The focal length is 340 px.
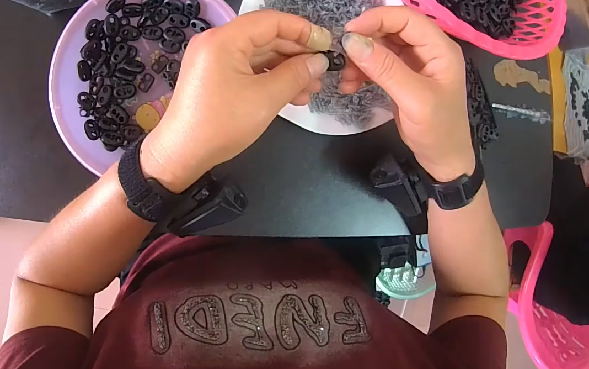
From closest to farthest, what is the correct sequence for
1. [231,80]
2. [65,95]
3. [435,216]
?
[231,80], [65,95], [435,216]

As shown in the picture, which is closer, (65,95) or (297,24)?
(297,24)

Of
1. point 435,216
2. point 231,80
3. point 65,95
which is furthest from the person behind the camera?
point 435,216

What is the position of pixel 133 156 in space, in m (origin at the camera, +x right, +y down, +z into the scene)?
(-0.108, -0.018, 0.208)

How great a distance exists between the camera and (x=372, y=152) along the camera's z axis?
325 mm

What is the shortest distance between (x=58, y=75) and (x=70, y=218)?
134 millimetres

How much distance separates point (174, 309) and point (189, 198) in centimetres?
8.7

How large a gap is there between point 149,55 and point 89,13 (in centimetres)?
7.3

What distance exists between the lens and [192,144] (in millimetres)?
194

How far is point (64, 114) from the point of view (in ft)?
0.828

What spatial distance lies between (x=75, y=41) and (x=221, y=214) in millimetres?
207

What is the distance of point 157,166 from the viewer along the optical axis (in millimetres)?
202

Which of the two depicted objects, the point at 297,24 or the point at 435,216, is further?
the point at 435,216

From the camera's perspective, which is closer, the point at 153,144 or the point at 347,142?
the point at 153,144

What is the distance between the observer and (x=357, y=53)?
0.663 feet

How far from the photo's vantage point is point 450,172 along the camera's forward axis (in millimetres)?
236

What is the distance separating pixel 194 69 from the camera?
0.611ft

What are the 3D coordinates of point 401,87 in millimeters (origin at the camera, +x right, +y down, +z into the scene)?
(69, -59, 201)

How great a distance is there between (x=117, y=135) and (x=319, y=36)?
0.667 feet

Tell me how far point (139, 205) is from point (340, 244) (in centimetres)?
29.2

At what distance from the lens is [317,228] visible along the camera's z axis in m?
0.353

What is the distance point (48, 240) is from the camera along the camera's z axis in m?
0.228

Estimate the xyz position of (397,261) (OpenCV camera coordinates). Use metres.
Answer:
(0.232, 0.171, 0.718)
